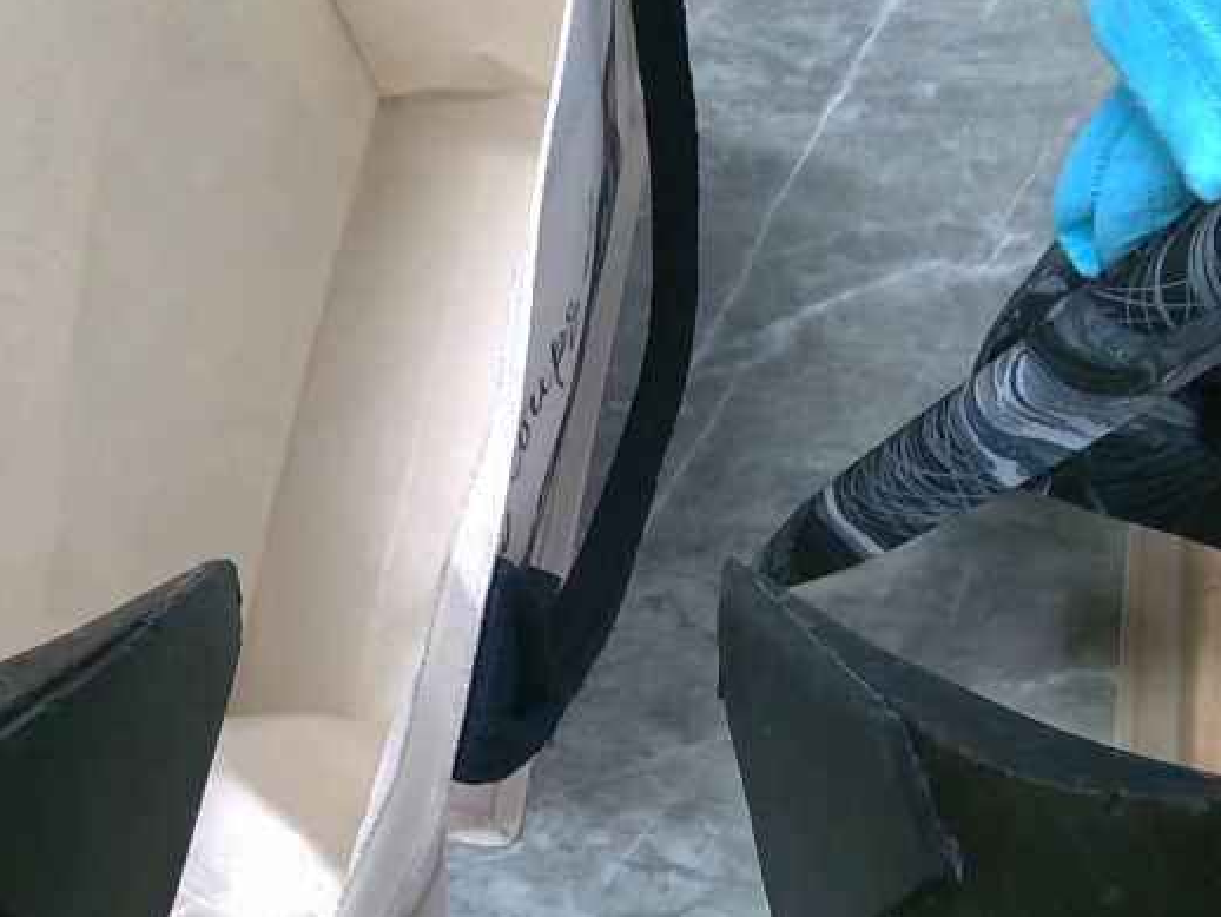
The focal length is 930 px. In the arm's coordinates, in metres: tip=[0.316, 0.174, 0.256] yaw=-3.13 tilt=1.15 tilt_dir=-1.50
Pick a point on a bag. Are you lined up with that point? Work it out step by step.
Bag: pixel (161, 234)
Spot straight below the gripper: (476, 590)
Offset right in the picture: about -0.130 m
Offset up in the picture: about 0.140 m
Picture right, in the arm's axes = (cos(yaw), sin(yaw)) = (cos(-3.13), sin(-3.13)) = (-1.000, -0.012)
Picture up, in the arm's axes = (-sin(yaw), cos(yaw)) = (0.012, -1.000)
Move = offset right * picture right + offset up * picture up = -0.130 * (-1.000, -0.012) + 0.140 * (0.012, -1.000) = (0.132, -0.138) m
Target = tip + move = (0.316, 0.174) + (0.132, -0.138) = (0.448, 0.036) m
Distance to move = sqrt(0.132^2 + (-0.138)^2) = 0.191 m
Lined up (within 0.02 m)? 0.191 >= 0.02, so no
